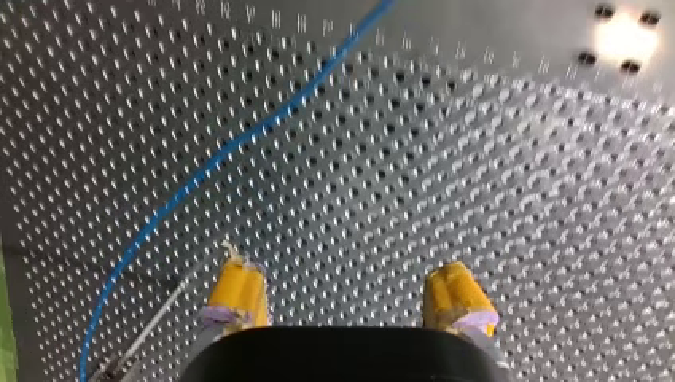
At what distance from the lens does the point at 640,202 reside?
0.378 meters

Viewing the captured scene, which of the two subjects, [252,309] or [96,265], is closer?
[252,309]

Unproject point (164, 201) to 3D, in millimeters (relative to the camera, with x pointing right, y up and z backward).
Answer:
(-163, 3, -449)

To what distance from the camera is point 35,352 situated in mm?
568

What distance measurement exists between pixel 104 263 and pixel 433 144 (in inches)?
13.84

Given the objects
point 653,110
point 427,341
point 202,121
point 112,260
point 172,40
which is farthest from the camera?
point 112,260

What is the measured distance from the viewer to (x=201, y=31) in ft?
1.231

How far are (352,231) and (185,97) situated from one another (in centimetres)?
18.3

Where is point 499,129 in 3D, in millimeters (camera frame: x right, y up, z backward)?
(123, 58, -370)

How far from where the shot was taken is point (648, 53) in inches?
13.03

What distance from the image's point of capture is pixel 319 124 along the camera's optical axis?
1.288 feet

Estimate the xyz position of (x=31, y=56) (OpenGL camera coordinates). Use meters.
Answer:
(-0.262, 0.126, -0.408)

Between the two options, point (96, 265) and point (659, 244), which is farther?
point (96, 265)

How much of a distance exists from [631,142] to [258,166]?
0.965 feet

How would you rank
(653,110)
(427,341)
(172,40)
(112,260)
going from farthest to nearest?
(112,260)
(172,40)
(653,110)
(427,341)

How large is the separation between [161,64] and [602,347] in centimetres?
45.8

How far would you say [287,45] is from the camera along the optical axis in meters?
0.371

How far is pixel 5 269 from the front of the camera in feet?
1.708

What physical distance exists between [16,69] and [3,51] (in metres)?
0.017

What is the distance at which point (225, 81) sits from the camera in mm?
390

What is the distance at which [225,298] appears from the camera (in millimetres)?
115

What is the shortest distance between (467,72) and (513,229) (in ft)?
0.454

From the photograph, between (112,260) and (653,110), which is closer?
(653,110)
